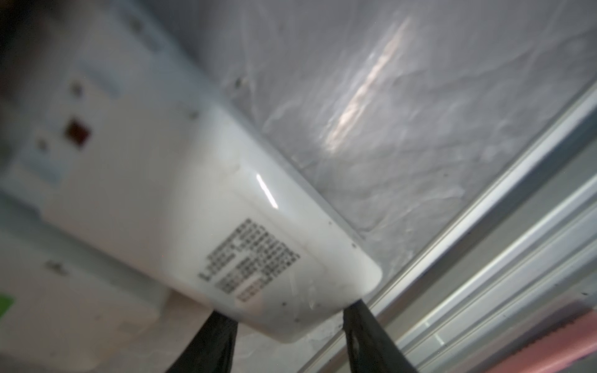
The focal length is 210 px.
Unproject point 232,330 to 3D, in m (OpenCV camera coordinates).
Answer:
(-0.024, 0.055, 0.083)

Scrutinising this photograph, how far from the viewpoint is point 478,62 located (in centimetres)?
6.1

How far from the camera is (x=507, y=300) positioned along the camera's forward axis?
0.13 meters

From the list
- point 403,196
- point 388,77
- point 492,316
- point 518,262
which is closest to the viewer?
point 388,77

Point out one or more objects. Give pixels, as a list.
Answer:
- remote [193,200]

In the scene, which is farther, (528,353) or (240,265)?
(528,353)

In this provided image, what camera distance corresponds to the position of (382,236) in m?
0.09

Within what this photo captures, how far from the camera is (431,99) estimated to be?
0.06 meters

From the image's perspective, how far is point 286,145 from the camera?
66mm

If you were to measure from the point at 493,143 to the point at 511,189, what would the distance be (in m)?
0.06

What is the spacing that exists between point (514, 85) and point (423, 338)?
0.15m

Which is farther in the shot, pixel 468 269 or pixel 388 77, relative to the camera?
pixel 468 269

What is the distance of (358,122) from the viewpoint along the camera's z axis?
2.57 inches

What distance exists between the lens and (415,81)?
61 millimetres

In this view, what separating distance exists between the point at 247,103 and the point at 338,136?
29 millimetres

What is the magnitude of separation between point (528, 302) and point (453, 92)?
15.4 cm

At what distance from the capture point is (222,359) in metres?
0.08

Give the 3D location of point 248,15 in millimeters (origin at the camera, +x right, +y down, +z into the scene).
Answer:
(-10, -38, 50)
